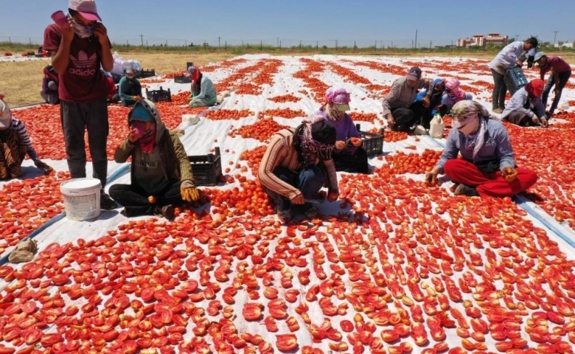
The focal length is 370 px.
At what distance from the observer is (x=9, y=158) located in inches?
223

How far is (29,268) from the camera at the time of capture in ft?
11.2

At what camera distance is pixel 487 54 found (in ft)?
173

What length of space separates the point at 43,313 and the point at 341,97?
14.2 ft

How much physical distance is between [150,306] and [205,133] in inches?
247

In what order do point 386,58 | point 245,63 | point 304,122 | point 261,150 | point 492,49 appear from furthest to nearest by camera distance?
point 492,49 > point 386,58 > point 245,63 > point 261,150 > point 304,122

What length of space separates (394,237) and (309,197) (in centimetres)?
111

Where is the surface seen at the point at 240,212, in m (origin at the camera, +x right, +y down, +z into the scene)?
(-0.58, 0.44, 4.53)

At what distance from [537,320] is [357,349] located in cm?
142

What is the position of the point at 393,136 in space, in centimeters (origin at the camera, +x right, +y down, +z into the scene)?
(236, -91, 816)

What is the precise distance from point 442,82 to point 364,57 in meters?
43.6

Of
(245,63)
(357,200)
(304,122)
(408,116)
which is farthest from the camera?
(245,63)

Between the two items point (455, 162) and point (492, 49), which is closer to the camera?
point (455, 162)

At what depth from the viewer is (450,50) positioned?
69.8 metres

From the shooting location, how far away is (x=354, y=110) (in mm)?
11945

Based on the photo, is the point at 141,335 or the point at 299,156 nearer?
the point at 141,335

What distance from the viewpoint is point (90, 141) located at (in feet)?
14.9

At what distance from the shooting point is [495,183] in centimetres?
486

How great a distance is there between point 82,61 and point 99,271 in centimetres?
240

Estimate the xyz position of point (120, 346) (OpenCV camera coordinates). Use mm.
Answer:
(-1164, 1185, 2549)

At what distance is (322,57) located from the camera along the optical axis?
5059 cm

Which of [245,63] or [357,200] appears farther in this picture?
[245,63]

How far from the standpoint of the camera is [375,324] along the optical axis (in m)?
2.80
